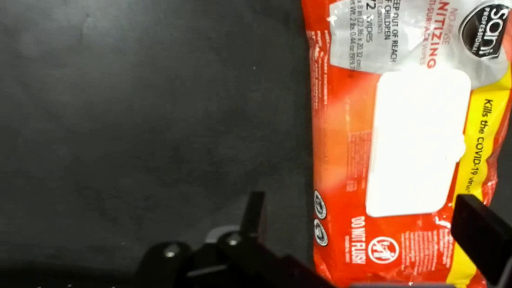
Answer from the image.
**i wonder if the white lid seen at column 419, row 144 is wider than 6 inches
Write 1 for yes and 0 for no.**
0

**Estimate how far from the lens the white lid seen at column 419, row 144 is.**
The white lid seen at column 419, row 144 sits about 23.3 centimetres away.

